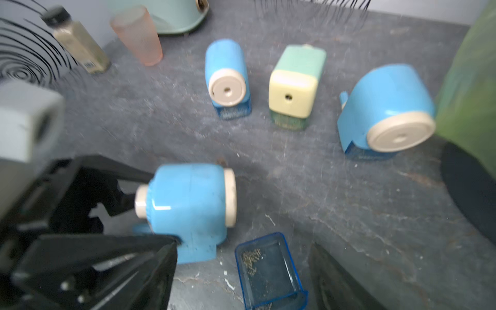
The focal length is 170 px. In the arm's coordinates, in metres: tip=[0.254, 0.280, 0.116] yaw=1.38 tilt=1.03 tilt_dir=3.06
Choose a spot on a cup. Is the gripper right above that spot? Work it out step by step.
Cup: at (131, 24)
Where the gripper would land: (261, 261)
Gap right in the image ≈ -0.210 m
Gap up in the image ≈ 0.343 m
Image right, in the arm's axes = (cos(yaw), sin(yaw)) = (cos(1.38), sin(1.38)) = (0.190, 0.982)
Image up, in the arm's axes = (-sin(yaw), cos(yaw)) = (-0.982, 0.190)
Move = gap right × image right + gap up × image up = -0.210 × (0.190, 0.982) + 0.343 × (-0.982, 0.190) = (-0.377, -0.141) m
Goal = tip + move = (0.254, 0.280) + (-0.377, -0.141) = (-0.123, 0.139) m
Length of the move = √((-0.377)² + (-0.141)²) = 0.403 m
Lined up (within 0.02 m)? 0.403 ≥ 0.02, so no
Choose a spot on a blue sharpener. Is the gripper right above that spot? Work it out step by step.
Blue sharpener: at (226, 74)
Where the gripper would land: (261, 261)
Gap right in the image ≈ -0.026 m
Gap up in the image ≈ 0.177 m
Image right, in the arm's axes = (cos(yaw), sin(yaw)) = (cos(1.38), sin(1.38)) = (0.190, 0.982)
Image up, in the arm's axes = (-sin(yaw), cos(yaw)) = (-0.982, 0.190)
Move = gap right × image right + gap up × image up = -0.026 × (0.190, 0.982) + 0.177 × (-0.982, 0.190) = (-0.179, 0.008) m
Goal = tip + move = (0.254, 0.280) + (-0.179, 0.008) = (0.075, 0.288) m
Length of the move = √((-0.179)² + 0.008²) = 0.179 m
Lined up (within 0.02 m)? 0.179 ≥ 0.02, so no
